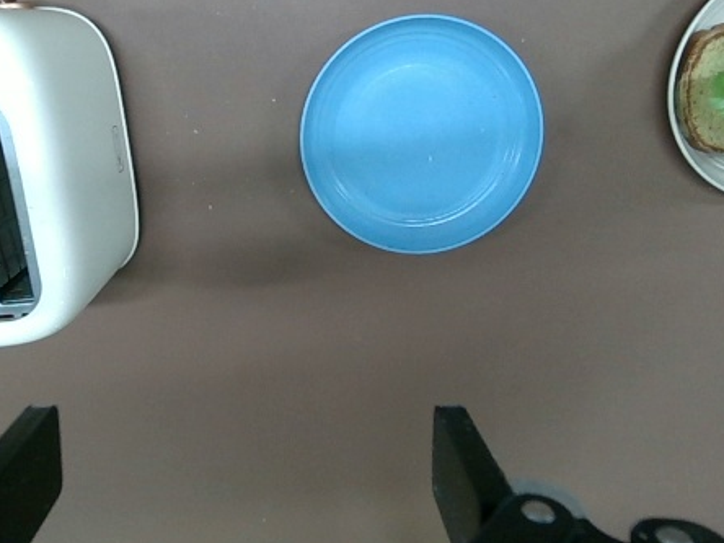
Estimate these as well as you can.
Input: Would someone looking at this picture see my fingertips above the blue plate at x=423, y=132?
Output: No.
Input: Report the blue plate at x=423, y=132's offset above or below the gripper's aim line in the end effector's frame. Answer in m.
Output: The up/down offset of the blue plate at x=423, y=132 from the tool axis, in the gripper frame, is 0.069 m up.
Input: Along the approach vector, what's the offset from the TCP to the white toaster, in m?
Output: Moving straight along its axis, the tool tip reaches the level of the white toaster after 0.256 m.
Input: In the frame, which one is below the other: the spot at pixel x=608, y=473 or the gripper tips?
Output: In the frame, the spot at pixel x=608, y=473 is below the gripper tips.
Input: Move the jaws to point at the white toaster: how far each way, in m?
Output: In the wrist camera view, aligning the jaws with the white toaster takes a move of 0.134 m to the left and 0.055 m up.
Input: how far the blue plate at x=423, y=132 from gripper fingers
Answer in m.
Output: Distance from the claw tips to the blue plate is estimated at 0.404 m.
